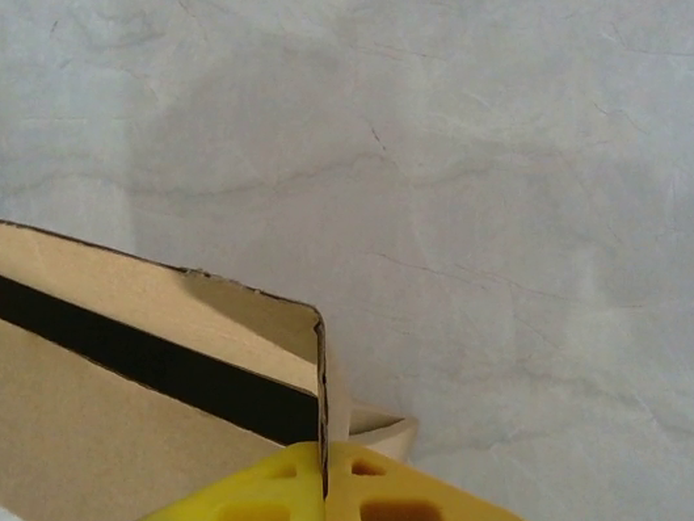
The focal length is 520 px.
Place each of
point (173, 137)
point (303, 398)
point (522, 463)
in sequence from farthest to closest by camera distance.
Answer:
1. point (173, 137)
2. point (522, 463)
3. point (303, 398)

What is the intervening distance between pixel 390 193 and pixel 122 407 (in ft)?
0.67

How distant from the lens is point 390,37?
0.33 m

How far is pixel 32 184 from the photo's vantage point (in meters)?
0.36

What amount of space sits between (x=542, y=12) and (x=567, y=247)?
0.14 m

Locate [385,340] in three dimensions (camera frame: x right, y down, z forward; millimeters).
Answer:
(20, 43, 277)

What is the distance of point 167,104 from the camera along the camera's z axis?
1.169 ft

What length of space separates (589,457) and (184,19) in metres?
0.38

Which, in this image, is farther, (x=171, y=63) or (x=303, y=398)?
(x=171, y=63)

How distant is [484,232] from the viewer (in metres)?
0.28

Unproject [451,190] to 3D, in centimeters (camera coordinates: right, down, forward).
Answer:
(5.8, -3.8, 29.2)

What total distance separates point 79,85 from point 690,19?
39.6 cm

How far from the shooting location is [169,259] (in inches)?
12.62

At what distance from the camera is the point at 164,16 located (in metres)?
0.38

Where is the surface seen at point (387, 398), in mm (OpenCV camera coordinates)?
(21, 72, 268)

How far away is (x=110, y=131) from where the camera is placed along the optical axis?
0.36m

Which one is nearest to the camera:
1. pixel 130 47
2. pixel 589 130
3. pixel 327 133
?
pixel 589 130

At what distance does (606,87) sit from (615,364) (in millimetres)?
149

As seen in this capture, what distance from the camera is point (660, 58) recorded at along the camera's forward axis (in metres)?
0.29

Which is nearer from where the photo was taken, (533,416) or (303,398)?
(303,398)

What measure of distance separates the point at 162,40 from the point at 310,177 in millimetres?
169

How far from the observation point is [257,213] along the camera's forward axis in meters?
0.32

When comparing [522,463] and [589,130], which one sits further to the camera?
[589,130]
